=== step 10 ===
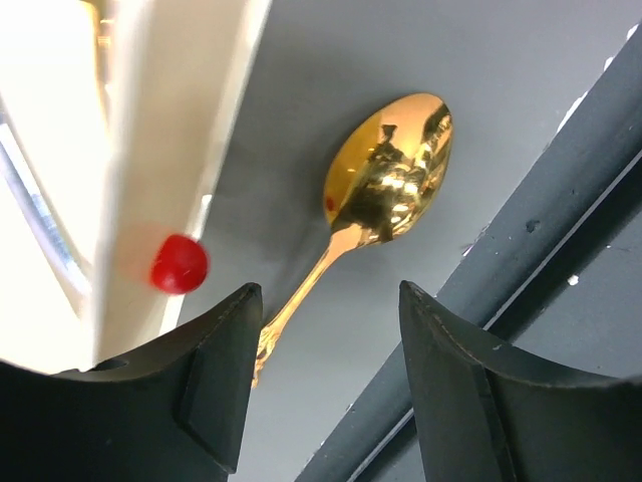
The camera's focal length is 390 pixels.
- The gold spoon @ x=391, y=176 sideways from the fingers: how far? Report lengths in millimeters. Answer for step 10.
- 20 mm right
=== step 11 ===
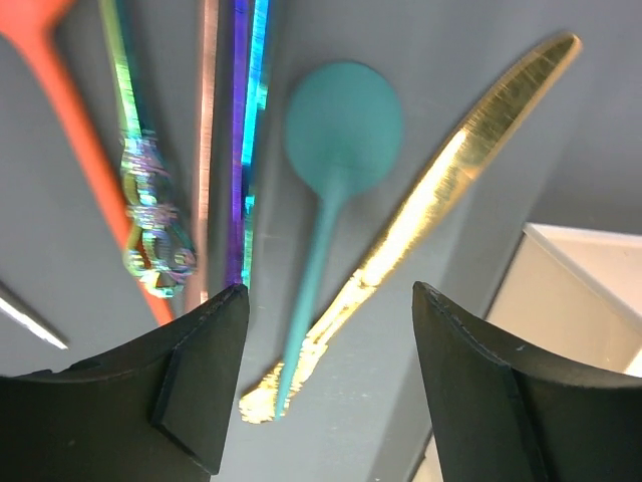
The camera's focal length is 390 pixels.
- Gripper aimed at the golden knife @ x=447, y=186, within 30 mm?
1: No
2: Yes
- 1: No
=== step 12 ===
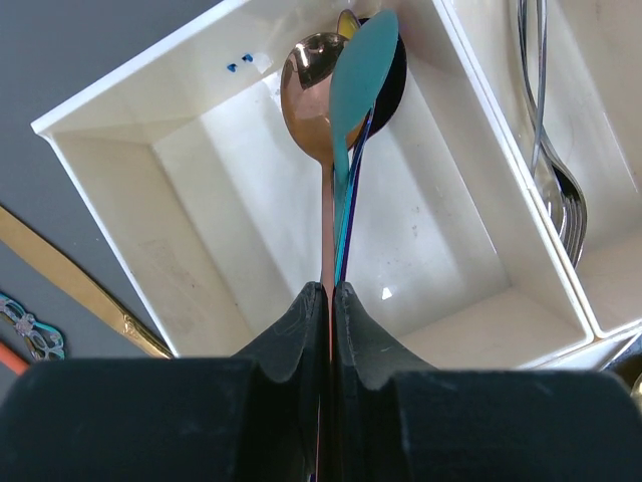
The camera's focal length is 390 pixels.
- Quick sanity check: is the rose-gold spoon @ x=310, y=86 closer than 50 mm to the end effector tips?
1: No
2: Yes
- 1: No
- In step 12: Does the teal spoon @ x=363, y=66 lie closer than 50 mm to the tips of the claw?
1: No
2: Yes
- 1: No
